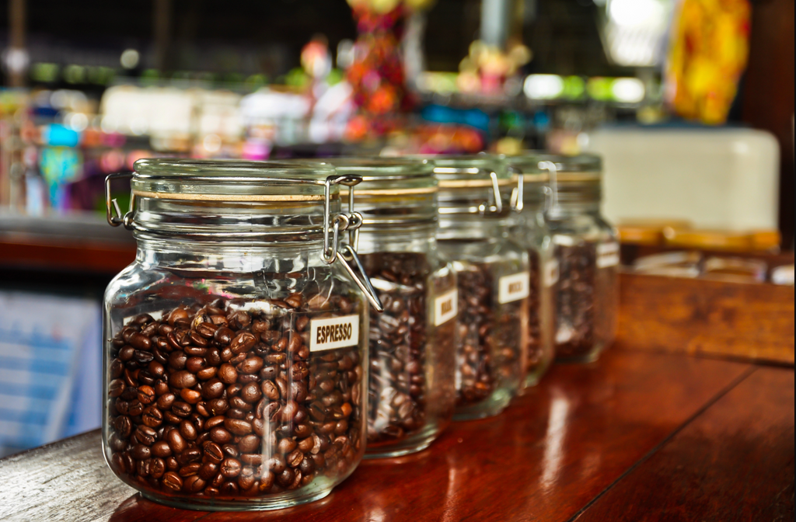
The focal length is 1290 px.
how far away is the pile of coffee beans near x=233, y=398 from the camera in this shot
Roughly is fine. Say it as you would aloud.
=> Five hundred forty-six millimetres
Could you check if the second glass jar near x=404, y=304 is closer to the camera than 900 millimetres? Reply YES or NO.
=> YES
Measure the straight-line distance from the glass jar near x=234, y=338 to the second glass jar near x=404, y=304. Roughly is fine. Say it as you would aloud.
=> One hundred ten millimetres
